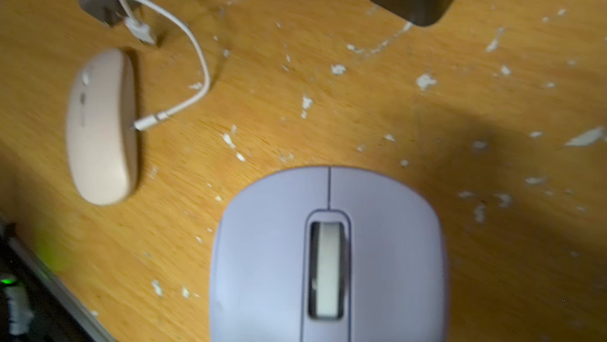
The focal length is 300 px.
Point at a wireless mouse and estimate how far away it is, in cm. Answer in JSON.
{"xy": [100, 112], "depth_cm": 20.9}
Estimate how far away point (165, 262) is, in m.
0.208
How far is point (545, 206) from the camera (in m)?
0.132
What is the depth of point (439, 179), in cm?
14.9
